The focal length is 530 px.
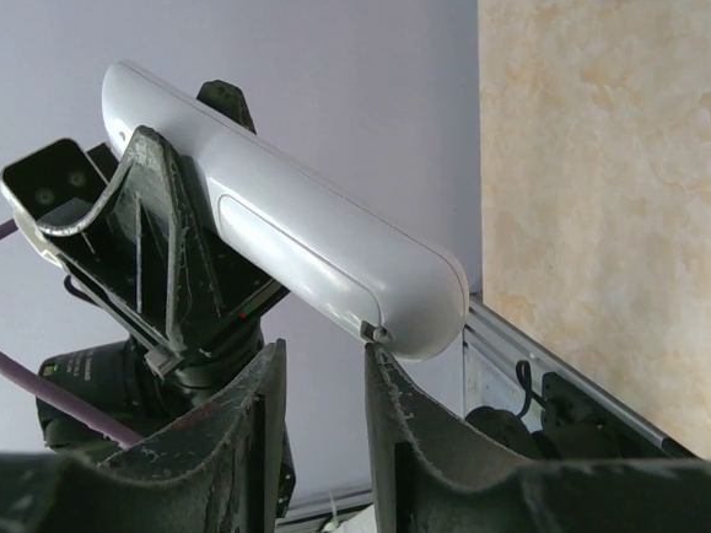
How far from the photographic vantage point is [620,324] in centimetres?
44.6

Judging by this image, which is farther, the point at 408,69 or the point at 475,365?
the point at 475,365

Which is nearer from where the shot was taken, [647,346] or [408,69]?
[647,346]

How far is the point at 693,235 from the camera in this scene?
36.4cm

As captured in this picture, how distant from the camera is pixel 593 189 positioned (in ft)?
1.495

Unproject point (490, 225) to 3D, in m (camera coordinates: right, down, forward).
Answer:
(0.162, -0.049, 0.644)

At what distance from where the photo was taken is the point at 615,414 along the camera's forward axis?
458 mm

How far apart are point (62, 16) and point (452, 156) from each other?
0.466 m

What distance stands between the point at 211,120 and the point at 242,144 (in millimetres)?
14

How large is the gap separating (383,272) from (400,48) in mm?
564

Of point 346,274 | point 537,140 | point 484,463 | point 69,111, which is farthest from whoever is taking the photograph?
point 69,111

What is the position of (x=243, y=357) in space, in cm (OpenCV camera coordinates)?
(-5.7, 4.7, 26.9)

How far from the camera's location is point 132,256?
210mm

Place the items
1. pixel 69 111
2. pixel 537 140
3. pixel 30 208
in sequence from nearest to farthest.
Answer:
pixel 30 208, pixel 537 140, pixel 69 111

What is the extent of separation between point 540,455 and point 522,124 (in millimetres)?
319

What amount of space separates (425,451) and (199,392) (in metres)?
0.221

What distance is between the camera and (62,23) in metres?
0.542

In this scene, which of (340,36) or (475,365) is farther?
(475,365)

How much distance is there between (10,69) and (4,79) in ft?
0.040

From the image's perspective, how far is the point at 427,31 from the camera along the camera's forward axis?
635 millimetres

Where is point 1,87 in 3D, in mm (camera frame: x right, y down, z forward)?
(-371, -187, 544)

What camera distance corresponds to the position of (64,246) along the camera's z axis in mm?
222

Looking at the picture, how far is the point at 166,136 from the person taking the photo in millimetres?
161
